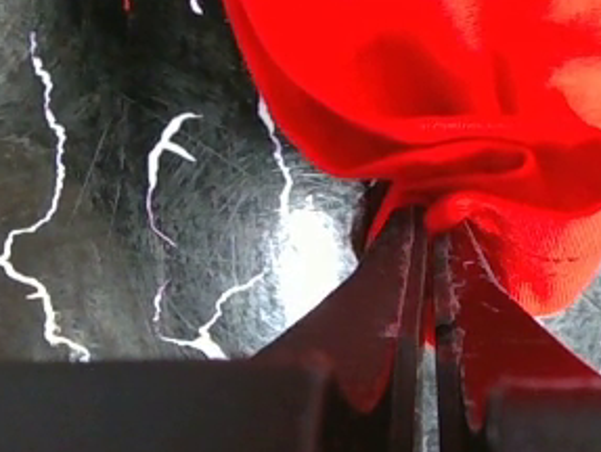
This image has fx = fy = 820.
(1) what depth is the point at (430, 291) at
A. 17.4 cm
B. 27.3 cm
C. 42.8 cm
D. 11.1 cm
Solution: D
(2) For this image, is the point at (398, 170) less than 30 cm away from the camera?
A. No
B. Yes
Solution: B
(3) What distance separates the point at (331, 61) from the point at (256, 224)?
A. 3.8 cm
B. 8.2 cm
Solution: A
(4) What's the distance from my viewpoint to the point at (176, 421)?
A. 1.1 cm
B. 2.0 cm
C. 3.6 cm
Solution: C
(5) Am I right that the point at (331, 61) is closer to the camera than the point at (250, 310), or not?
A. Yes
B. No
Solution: A
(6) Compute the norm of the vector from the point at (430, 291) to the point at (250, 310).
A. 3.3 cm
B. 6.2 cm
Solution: B
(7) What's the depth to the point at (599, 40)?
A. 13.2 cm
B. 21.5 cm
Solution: A
